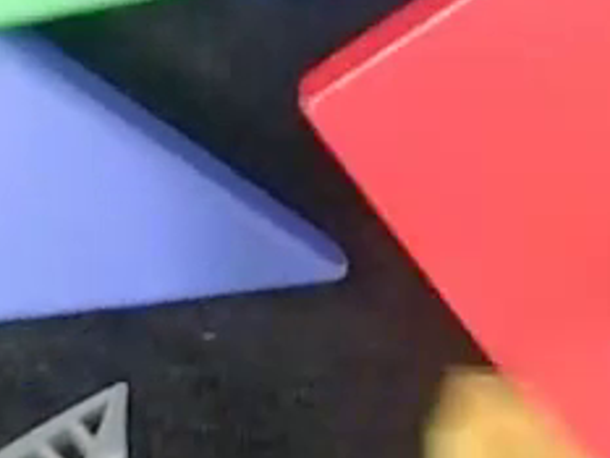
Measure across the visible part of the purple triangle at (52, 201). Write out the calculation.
Physical size ≈ 3.3 cm
Endpoints: (34, 40), (65, 315)
Size in pixels = √((65 - 34)² + (315 - 40)²) = 277 px
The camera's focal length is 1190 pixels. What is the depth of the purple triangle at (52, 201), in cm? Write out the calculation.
Distance = focal length × physical size / size in pixels = 1190 × 3.3 / 277 = 14.2 cm
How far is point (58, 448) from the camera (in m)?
0.12
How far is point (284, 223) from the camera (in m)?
0.14
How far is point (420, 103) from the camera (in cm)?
12.8
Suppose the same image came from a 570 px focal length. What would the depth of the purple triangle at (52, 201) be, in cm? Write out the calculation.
Distance = focal length × physical size / size in pixels = 570 × 3.3 / 277 = 6.8 cm
